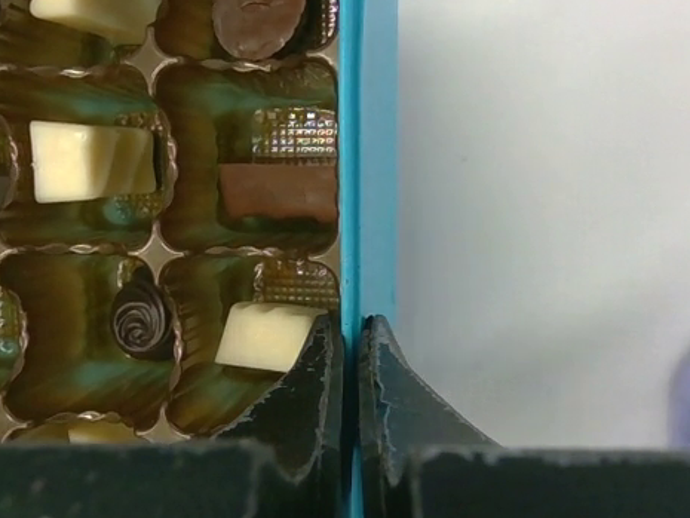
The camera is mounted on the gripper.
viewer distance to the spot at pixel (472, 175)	10.0 in
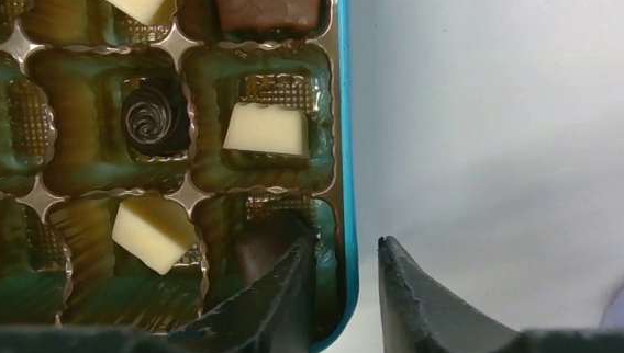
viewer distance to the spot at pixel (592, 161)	7.1 in
